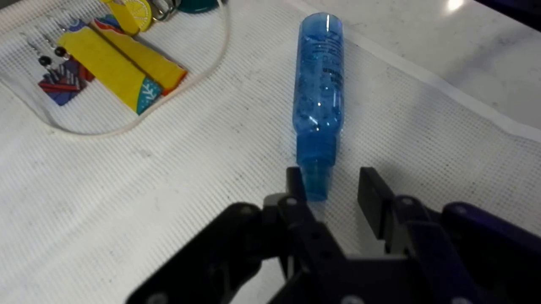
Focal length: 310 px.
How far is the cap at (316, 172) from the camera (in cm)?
17.5
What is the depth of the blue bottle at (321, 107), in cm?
18.6
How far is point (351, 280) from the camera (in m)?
0.076
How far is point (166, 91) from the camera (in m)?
0.219
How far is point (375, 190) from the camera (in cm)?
13.9
